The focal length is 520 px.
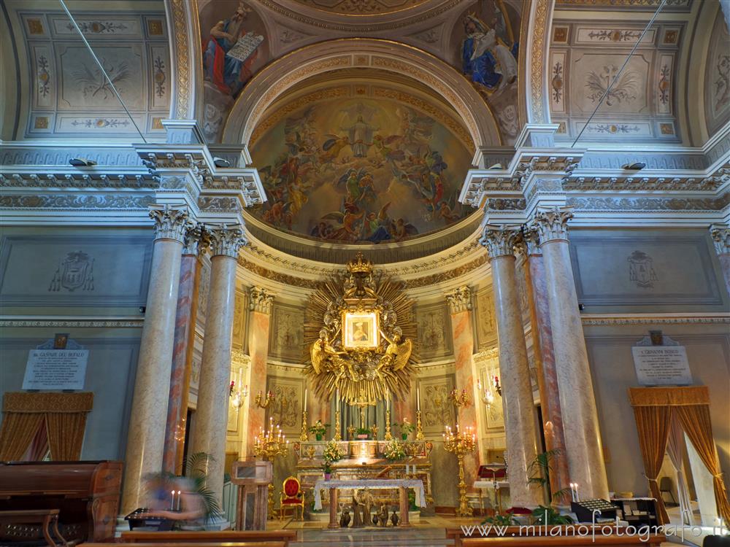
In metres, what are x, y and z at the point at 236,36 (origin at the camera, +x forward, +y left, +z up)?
(12.22, 3.00, 5.55)

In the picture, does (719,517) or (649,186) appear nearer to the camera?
(719,517)

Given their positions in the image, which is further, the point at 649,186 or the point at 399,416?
the point at 399,416

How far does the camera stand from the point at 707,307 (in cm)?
1080

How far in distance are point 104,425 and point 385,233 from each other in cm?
1116

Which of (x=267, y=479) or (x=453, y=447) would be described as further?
(x=453, y=447)

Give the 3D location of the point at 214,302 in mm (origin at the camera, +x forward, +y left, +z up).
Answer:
(10992, 3177, -608)

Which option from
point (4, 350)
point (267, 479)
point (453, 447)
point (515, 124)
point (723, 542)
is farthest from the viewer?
point (453, 447)

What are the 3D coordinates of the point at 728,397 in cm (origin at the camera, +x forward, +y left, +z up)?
(1012, -706, -240)

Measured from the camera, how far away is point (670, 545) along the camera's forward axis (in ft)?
26.5

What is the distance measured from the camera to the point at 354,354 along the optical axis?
16.3m

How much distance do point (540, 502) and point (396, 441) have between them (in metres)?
5.55

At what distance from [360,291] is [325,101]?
6114 millimetres

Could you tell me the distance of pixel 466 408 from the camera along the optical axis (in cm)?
1527

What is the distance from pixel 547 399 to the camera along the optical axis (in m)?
10.1

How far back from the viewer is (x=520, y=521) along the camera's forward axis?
8.48m

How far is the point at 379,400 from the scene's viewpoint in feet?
53.8

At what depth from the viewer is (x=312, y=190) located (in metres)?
18.0

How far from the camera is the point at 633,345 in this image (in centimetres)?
1052

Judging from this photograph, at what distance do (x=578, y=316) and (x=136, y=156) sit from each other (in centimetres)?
971

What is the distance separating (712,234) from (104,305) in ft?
42.0

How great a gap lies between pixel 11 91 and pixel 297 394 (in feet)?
35.4

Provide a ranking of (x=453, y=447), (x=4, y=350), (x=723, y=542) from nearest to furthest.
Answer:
(x=723, y=542) < (x=4, y=350) < (x=453, y=447)
